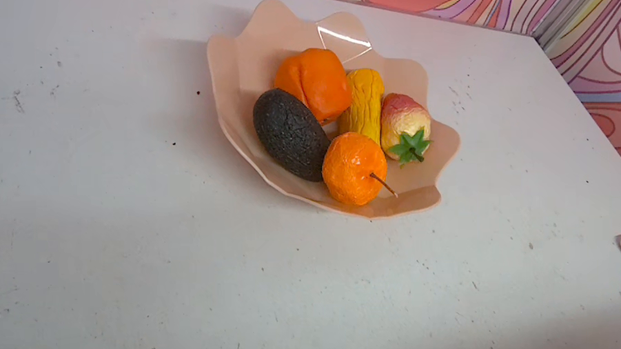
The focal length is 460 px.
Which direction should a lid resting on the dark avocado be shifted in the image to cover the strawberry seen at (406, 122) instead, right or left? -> right
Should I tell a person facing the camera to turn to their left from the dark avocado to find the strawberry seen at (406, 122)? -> yes
